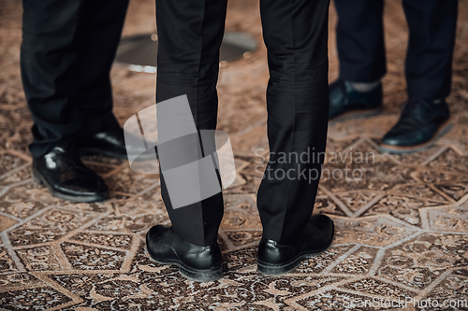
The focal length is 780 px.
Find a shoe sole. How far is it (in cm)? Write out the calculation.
Position in the image: (189, 270)
Edges: (148, 254), (219, 278)
Apparent span = √((219 - 148)² + (278 - 254)²) = 75 px
Actual span ≈ 21.6 cm
Depth = focal length · actual span / apparent span = 780 · 21.6 / 75 = 224.6 cm
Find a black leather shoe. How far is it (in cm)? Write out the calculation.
Position in the image: (111, 146)
Edges: (77, 140), (153, 153)
Apparent span = √((153 - 77)² + (153 - 140)²) = 77 px
Actual span ≈ 30.0 cm
Depth = focal length · actual span / apparent span = 780 · 30.0 / 77 = 303.9 cm
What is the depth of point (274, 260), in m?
2.254
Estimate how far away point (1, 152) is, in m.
3.011
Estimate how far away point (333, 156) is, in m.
3.017
